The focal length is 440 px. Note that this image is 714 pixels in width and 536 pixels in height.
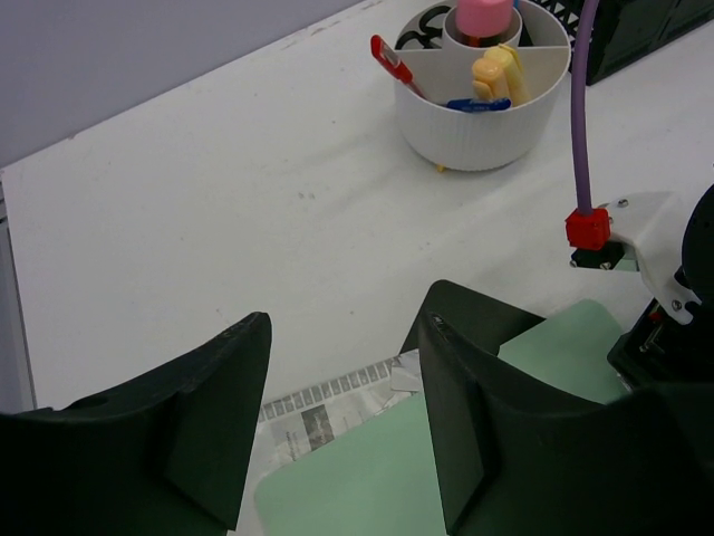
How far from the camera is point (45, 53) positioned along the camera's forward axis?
441 mm

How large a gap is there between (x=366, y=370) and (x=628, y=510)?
1.037ft

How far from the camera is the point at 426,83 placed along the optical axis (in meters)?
0.369

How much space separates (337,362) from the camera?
14.33 inches

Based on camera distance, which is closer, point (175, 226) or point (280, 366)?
point (280, 366)

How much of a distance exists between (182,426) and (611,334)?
34.9cm

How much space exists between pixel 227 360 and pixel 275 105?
17.87 inches

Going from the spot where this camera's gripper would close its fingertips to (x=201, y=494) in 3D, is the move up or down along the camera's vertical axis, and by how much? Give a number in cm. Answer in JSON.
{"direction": "down", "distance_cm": 2.8}

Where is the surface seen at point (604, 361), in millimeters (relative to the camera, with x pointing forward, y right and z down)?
(333, 188, 67)

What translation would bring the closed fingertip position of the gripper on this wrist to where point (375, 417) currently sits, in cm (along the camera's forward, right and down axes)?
(18.1, 1.7, 9.2)

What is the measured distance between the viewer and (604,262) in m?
0.247

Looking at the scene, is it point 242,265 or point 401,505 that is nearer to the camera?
point 401,505

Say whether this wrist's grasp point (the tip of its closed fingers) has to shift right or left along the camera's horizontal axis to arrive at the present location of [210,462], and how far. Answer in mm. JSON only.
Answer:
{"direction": "left", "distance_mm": 26}

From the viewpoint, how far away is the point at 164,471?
0.234ft

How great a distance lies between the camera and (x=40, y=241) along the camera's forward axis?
1.506ft

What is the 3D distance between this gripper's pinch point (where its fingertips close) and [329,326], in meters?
0.232

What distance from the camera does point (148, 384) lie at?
8.5cm

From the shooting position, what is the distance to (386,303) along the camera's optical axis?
1.249 ft

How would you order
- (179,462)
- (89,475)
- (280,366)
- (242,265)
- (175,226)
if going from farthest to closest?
1. (175,226)
2. (242,265)
3. (280,366)
4. (179,462)
5. (89,475)

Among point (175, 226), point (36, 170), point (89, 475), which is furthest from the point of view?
point (36, 170)

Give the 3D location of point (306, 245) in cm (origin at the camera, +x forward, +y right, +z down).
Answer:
(41.5, -5.1, -2.7)

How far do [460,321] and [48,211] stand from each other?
45.5 cm

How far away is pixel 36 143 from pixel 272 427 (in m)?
0.452

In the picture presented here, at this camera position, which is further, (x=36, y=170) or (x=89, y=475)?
(x=36, y=170)

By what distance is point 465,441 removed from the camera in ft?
0.282

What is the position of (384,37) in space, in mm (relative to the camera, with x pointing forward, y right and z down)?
(525, 29, -286)

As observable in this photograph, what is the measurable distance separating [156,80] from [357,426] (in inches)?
18.19
